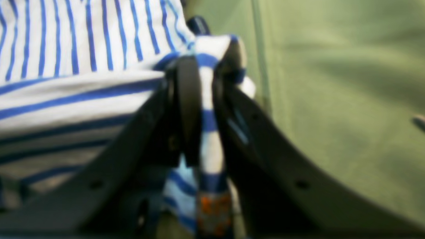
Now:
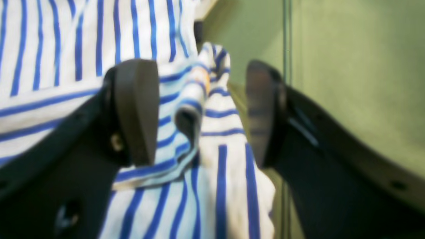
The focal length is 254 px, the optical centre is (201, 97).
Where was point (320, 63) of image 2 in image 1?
[281, 5]
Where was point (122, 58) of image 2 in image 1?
[124, 24]
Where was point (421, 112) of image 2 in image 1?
[363, 24]
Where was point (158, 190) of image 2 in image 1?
hidden
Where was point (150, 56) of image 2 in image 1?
[145, 20]
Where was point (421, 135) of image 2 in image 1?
[365, 39]
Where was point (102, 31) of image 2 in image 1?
[106, 8]
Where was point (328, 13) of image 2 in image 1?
out of view
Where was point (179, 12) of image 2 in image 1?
out of view
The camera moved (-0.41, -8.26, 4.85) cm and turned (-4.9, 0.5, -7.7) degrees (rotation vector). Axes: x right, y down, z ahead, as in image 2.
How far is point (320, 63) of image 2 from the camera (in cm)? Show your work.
Same point in image 1: (281, 5)
Lens distortion: small
With the camera's turn undone = (281, 5) rotated by (4.9, -0.5, 7.7) degrees = (295, -8)
Disparity in y = -8 - 63 = -71 px
Pixels from centre = -8 - 97 = -105 px
Depth = (focal length * move down - pixels from centre * move ahead) / disparity = (254 * (-8.26) - (-105) * 4.85) / (-71) = (-2098.04 - (-509.25)) / (-71) = -1588.79 / (-71) = 22.4 cm
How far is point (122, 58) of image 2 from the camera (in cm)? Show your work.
Same point in image 1: (124, 24)
Lens distortion: small
With the camera's turn undone = (124, 24) rotated by (4.9, -0.5, 7.7) degrees = (131, -11)
Disparity in y = -11 - 58 = -69 px
Pixels from centre = -11 - 97 = -108 px
Depth = (focal length * move down - pixels from centre * move ahead) / disparity = (254 * (-8.26) - (-108) * 4.85) / (-69) = (-2098.04 - (-523.8)) / (-69) = -1574.24 / (-69) = 22.8 cm
